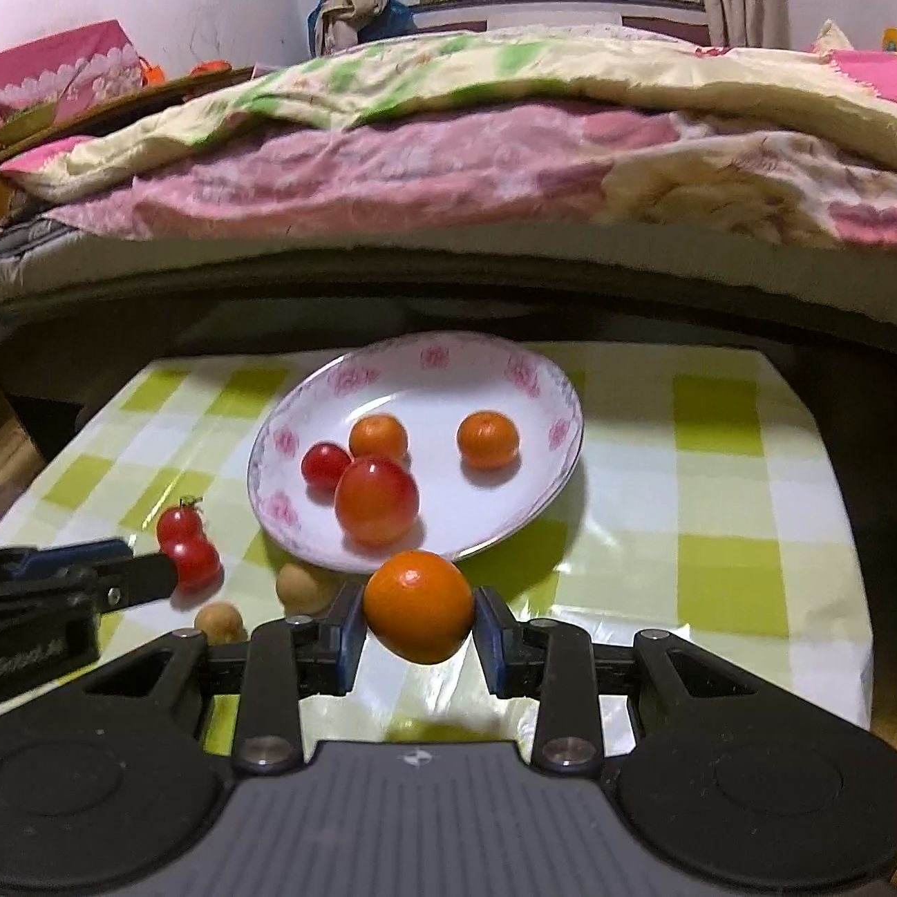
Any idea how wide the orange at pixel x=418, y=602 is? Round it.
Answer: roughly 3 cm
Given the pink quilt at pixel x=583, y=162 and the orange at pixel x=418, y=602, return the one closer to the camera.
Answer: the orange
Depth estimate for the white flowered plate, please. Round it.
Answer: roughly 33 cm
